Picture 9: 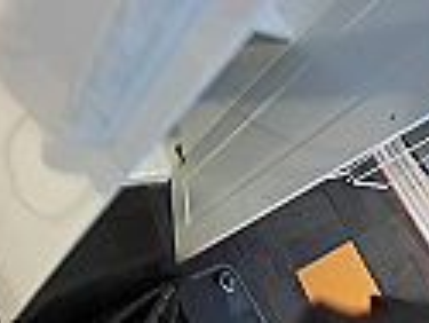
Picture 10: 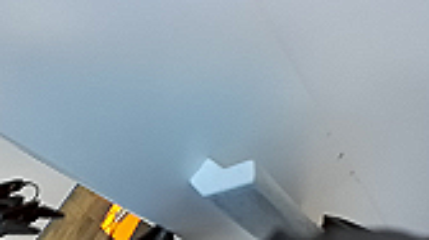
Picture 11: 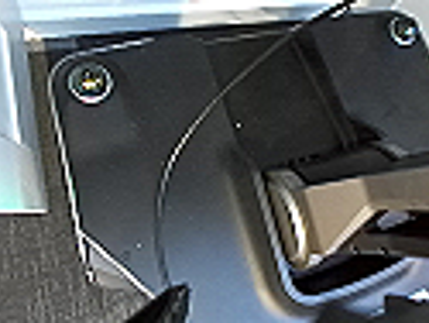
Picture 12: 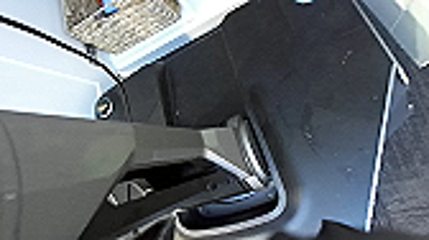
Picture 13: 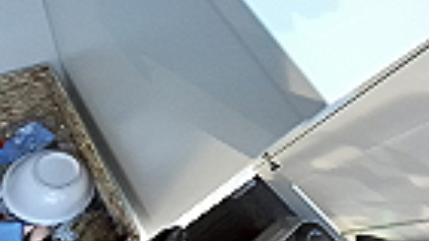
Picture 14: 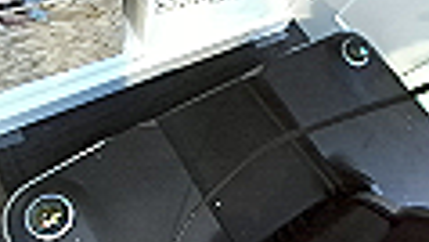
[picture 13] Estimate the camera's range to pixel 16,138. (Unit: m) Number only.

0.66

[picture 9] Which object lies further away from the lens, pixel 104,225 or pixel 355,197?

pixel 355,197

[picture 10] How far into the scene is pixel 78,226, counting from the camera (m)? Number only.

2.39

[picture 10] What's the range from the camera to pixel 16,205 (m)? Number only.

0.52

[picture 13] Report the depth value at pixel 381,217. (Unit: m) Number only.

0.65

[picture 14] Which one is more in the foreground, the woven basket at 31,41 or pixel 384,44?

woven basket at 31,41

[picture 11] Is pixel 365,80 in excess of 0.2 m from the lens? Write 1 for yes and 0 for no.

1

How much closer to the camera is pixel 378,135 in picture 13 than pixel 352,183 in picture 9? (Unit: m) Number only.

1.74

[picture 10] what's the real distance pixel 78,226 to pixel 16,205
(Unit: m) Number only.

2.30

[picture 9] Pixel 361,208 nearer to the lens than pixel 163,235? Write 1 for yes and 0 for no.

0

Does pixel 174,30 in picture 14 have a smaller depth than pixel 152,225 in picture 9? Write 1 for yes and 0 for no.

1

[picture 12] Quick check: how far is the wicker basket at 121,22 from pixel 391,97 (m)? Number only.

0.70

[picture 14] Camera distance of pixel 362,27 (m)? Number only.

0.71

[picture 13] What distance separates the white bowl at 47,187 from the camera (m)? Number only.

0.59

